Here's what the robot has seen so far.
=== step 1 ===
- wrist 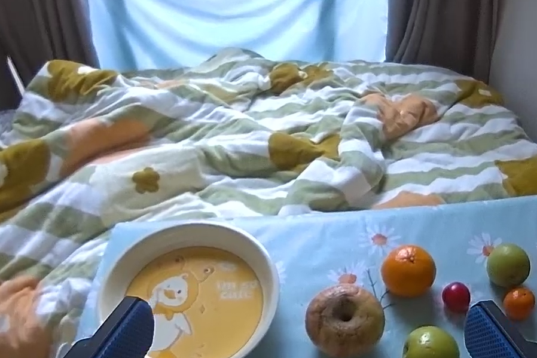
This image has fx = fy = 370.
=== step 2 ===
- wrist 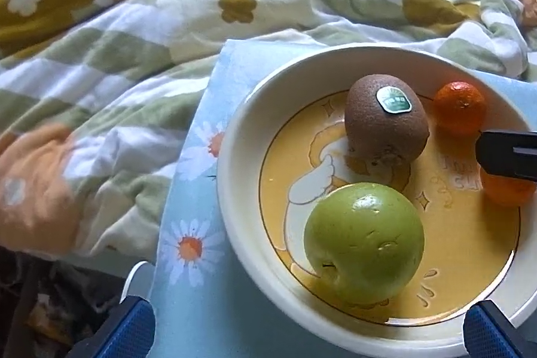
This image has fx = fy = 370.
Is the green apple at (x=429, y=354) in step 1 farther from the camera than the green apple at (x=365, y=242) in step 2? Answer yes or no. Yes
